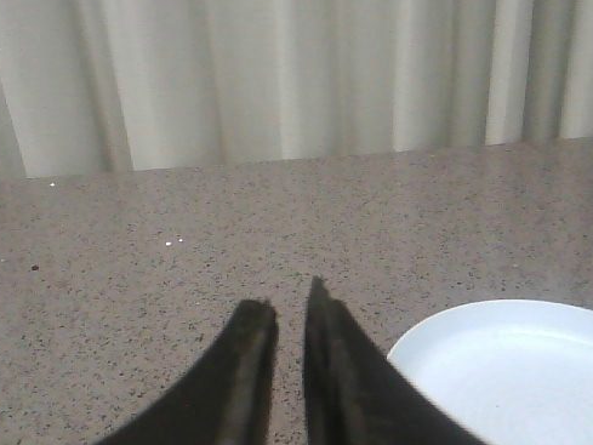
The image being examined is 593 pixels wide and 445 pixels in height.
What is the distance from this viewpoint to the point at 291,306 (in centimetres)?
44.5

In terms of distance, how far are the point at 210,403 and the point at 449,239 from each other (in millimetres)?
456

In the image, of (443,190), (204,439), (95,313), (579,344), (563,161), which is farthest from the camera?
(563,161)

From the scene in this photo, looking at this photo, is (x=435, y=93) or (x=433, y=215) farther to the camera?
(x=435, y=93)

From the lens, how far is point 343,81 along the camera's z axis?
674mm

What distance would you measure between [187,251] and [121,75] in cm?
25.1

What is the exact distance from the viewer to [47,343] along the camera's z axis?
426mm

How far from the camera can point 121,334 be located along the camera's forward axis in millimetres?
430

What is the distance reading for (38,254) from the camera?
1.779 ft

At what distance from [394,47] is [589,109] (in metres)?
0.238

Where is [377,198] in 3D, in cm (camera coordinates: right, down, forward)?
(8.1, -2.4, 59.2)

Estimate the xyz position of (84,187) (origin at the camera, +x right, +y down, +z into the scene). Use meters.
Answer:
(-0.239, -0.040, 0.670)

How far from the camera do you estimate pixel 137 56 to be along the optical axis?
0.641 metres

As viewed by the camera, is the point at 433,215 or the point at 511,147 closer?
the point at 433,215

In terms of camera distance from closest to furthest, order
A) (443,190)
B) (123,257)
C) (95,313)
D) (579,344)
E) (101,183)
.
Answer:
(579,344), (95,313), (123,257), (443,190), (101,183)

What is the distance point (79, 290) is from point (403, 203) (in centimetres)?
30.5

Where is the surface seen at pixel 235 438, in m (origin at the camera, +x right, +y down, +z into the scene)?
(-0.007, 0.026, 0.072)

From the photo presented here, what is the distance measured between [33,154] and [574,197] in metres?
0.586

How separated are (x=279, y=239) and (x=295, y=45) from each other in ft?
0.762

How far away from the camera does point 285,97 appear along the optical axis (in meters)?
0.669

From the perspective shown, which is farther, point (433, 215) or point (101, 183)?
point (101, 183)

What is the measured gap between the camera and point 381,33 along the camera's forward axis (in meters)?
0.644

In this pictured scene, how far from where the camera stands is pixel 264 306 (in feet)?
0.371
